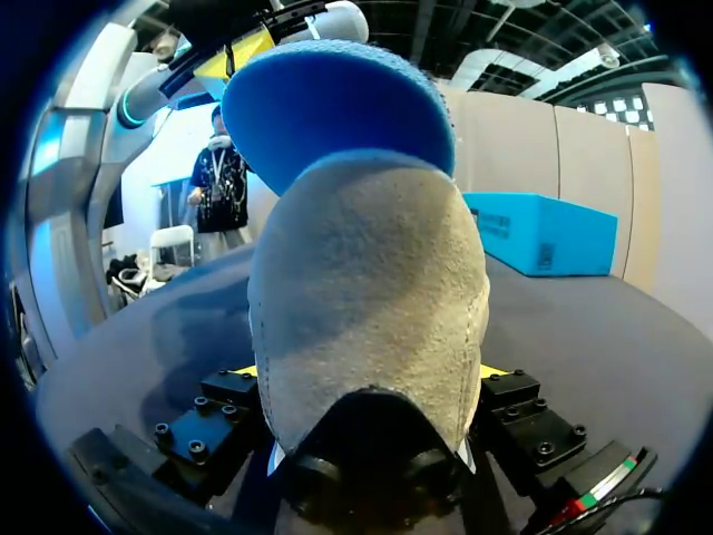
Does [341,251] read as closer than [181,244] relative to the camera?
Yes

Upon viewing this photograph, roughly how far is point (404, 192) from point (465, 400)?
0.07m

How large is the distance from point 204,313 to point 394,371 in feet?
0.84

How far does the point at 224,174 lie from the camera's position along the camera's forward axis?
123.0 cm

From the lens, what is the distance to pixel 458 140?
5.208 feet

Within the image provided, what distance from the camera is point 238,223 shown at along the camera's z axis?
1.41 m

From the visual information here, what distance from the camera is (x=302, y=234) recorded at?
62 mm

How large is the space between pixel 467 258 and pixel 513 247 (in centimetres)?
39.9

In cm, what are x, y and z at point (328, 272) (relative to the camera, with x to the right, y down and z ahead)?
(-1.2, 0.0, 6.1)

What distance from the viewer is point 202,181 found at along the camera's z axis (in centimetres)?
117.1

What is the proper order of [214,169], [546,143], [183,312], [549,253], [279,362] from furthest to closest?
[546,143] > [214,169] > [549,253] > [183,312] > [279,362]

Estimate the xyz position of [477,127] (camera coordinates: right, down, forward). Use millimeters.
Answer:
(852, -1187, 1489)

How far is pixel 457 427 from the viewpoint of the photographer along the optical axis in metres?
0.06

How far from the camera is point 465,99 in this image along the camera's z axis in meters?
1.44

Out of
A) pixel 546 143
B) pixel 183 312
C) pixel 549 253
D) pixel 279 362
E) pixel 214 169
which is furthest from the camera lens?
pixel 546 143

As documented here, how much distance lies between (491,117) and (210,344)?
2.15 meters

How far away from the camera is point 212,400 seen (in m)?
0.06

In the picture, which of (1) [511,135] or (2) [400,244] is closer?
(2) [400,244]

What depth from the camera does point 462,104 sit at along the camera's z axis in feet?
4.78

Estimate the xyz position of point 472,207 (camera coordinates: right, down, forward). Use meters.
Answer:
(0.267, -0.176, 0.564)

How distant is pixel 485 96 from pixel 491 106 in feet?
0.36

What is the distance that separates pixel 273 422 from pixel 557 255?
462 mm

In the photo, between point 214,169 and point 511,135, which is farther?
point 511,135
